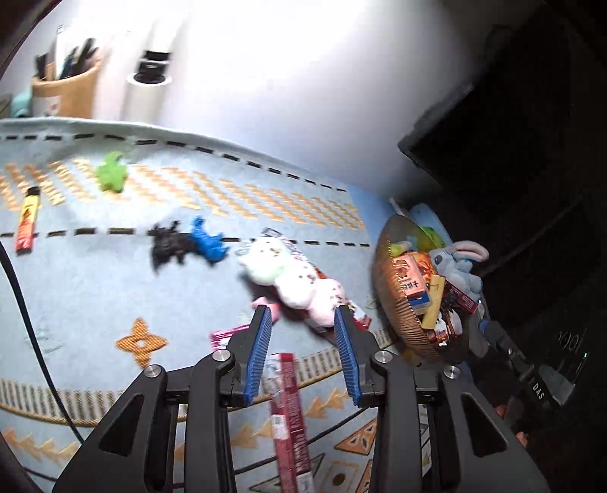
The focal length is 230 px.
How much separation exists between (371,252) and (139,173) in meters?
0.396

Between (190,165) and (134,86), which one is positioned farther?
(190,165)

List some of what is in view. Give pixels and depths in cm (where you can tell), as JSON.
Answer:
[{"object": "blue toy", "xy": [207, 243], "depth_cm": 22.5}, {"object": "pen cup", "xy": [63, 89]}, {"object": "orange-red stick", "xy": [27, 220]}, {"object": "black toy", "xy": [167, 247], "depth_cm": 20.1}, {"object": "green toy", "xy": [112, 176], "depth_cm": 17.6}, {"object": "yellow stick", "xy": [433, 303], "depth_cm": 29.2}]

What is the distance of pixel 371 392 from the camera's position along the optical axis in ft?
0.202

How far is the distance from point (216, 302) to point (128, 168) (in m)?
0.189

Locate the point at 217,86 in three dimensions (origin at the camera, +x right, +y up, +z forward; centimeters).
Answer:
(-11.3, 22.6, 24.2)

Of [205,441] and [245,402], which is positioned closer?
[205,441]

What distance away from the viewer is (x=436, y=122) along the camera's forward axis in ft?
0.899

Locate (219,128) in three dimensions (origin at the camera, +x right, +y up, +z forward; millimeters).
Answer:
(-122, 187, 299)

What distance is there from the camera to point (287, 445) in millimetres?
163

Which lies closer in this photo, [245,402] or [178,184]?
[245,402]

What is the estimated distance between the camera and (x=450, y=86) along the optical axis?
32.0 centimetres

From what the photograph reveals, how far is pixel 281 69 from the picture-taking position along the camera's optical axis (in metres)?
0.251

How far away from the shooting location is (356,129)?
0.391 meters

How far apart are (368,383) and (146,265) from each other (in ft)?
0.701

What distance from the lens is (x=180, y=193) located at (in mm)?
236

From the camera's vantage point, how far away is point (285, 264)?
231 mm

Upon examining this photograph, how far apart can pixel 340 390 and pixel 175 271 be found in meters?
0.226
